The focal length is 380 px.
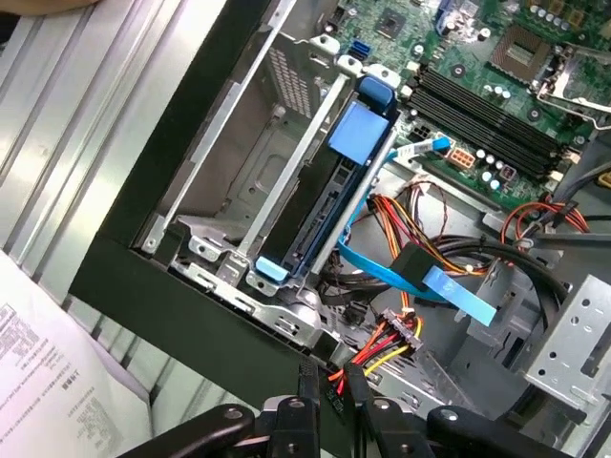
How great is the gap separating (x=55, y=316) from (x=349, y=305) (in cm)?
29.4

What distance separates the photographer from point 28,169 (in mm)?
368

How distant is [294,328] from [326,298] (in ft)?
0.357

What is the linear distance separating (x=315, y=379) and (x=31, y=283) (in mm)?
361

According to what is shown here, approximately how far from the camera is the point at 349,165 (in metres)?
0.198

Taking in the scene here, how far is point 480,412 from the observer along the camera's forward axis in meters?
0.258

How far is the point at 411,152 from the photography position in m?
0.281

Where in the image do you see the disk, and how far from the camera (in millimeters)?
(326, 214), 200 millimeters

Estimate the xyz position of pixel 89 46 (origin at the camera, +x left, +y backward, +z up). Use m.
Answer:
(0.209, -0.361, 0.182)

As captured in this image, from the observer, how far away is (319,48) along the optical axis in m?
0.192

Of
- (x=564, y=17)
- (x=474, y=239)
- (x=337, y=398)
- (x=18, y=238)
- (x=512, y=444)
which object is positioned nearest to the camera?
(x=512, y=444)

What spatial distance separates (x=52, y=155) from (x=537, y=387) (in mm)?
438

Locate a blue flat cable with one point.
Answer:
[449, 285]

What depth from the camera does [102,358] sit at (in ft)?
1.203

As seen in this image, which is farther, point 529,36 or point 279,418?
point 529,36

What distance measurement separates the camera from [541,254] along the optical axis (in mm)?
296

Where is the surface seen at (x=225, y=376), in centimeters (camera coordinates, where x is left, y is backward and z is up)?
(3.9, -18.3, -6.9)

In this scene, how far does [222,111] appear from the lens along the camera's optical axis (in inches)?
7.32

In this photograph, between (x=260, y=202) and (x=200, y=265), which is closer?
(x=200, y=265)
